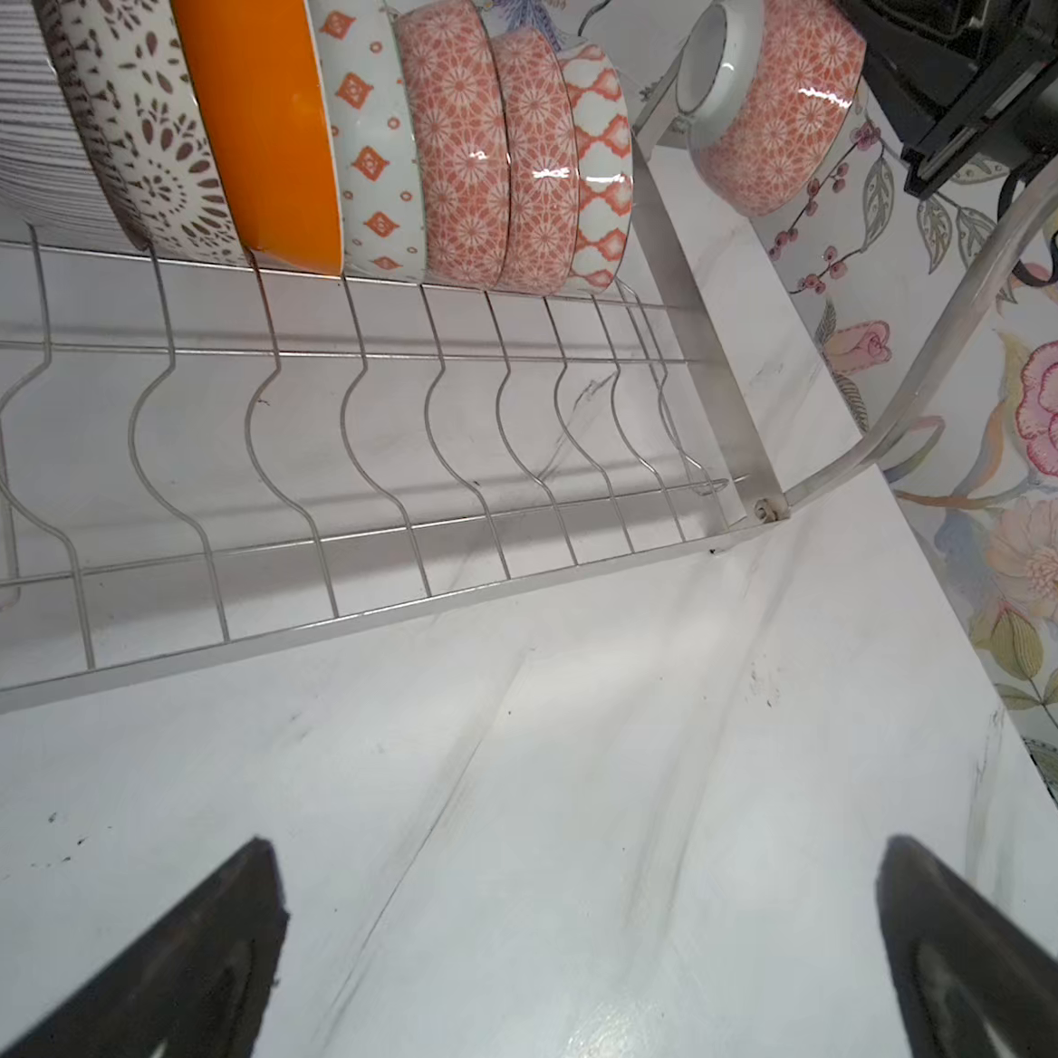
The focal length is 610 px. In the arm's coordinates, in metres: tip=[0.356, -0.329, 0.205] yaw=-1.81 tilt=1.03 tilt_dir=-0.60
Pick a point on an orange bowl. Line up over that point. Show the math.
Orange bowl: pixel (274, 131)
Spot straight below the gripper: (331, 868)
Offset right in the picture ~ -0.078 m
Offset up in the picture ~ 0.218 m
Picture right, in the arm's axes = (cos(yaw), sin(yaw)) = (cos(-1.81), sin(-1.81)) = (-0.237, -0.972)
Picture up, in the arm's axes = (-sin(yaw), cos(yaw)) = (0.972, -0.237)
Move = offset right * picture right + offset up * picture up = -0.078 * (-0.237, -0.972) + 0.218 * (0.972, -0.237) = (0.230, 0.024) m
New position = tip + move = (0.356, -0.329) + (0.230, 0.024) = (0.586, -0.305) m
Length of the move = sqrt(0.230**2 + 0.024**2) = 0.231 m
Already lined up (within 0.02 m)? 0.231 >= 0.02, so no
